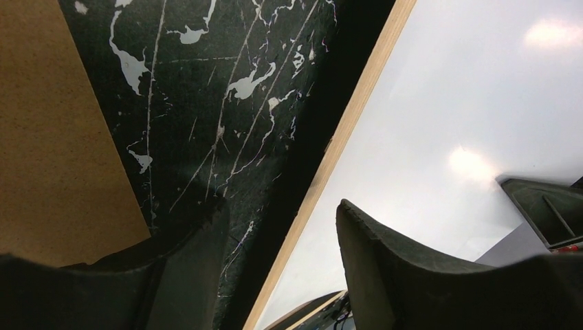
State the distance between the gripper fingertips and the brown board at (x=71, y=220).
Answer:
8.6 cm
